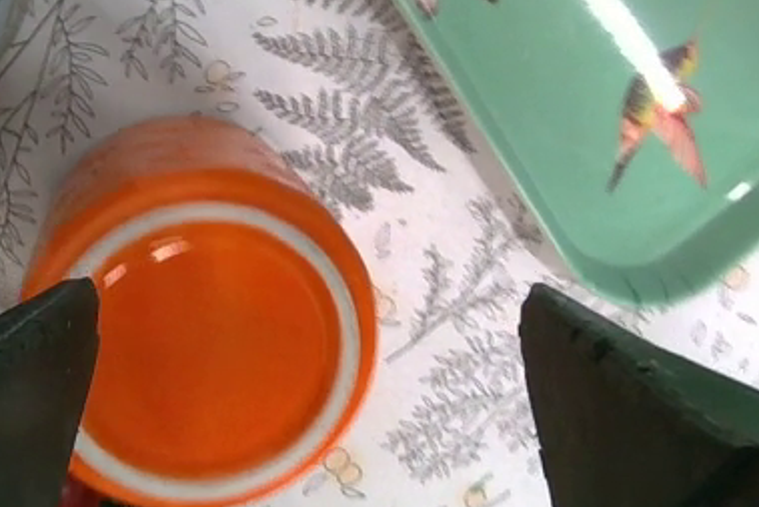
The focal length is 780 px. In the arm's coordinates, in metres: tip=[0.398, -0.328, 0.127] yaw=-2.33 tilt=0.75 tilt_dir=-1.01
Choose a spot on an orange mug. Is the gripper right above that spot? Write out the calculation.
Orange mug: at (237, 357)
Where the gripper would land: (286, 281)
Offset right in the image ≈ -0.010 m
Offset up in the image ≈ -0.018 m
Image right, in the arm's axes = (cos(yaw), sin(yaw)) = (cos(-2.33), sin(-2.33)) = (-0.688, -0.725)
Image up, in the arm's axes = (-sin(yaw), cos(yaw)) = (0.725, -0.688)
Move = offset right * image right + offset up * image up = -0.010 * (-0.688, -0.725) + (-0.018) * (0.725, -0.688) = (-0.006, 0.020) m
Goal = tip + move = (0.398, -0.328) + (-0.006, 0.020) = (0.392, -0.308) m
Distance to move = sqrt((-0.006)^2 + 0.020^2) = 0.021 m
Lined up (within 0.02 m)? 0.021 >= 0.02, so no
